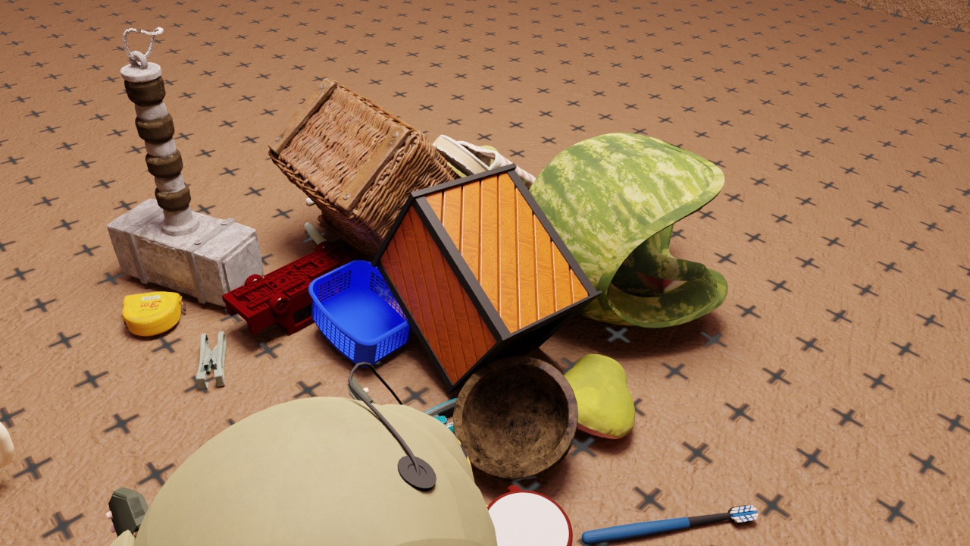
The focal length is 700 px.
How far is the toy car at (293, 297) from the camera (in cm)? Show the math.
Edges: (229, 313), (362, 255)
Actual size ≈ 17.6 cm
Apparent size = √((362 - 229)² + (313 - 255)²) = 145 px
Distance from the camera = focal length · actual size / apparent size = 700 · 17.6 / 145 = 85.0 cm
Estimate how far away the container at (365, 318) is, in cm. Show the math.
Edges: (334, 269), (383, 358)
Actual size ≈ 11.8 cm
Apparent size = √((383 - 334)² + (358 - 269)²) = 102 px
Distance from the camera = focal length · actual size / apparent size = 700 · 11.8 / 102 = 81.0 cm
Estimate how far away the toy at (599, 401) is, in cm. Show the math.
Edges: (589, 354), (612, 439)
Actual size ≈ 9.3 cm
Apparent size = √((612 - 589)² + (439 - 354)²) = 88 px
Distance from the camera = focal length · actual size / apparent size = 700 · 9.3 / 88 = 74.0 cm
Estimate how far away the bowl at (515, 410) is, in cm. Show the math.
Edges: (453, 418), (578, 418)
Actual size ≈ 12.4 cm
Apparent size = 578 - 453 = 125 px
Distance from the camera = focal length · actual size / apparent size = 700 · 12.4 / 125 = 69.4 cm
